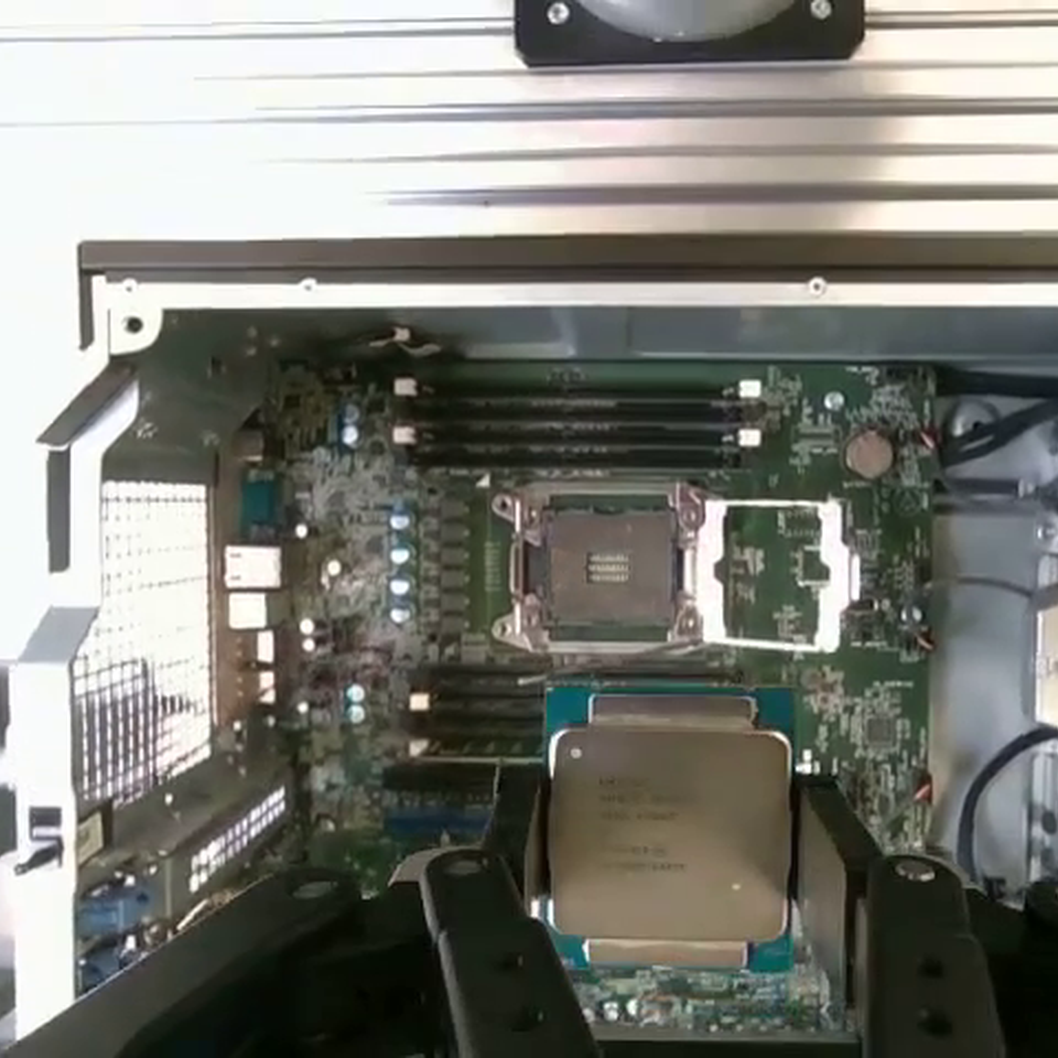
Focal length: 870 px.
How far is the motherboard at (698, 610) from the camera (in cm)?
38.9
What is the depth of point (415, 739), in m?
0.379
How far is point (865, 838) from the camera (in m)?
0.129
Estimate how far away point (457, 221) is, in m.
0.235
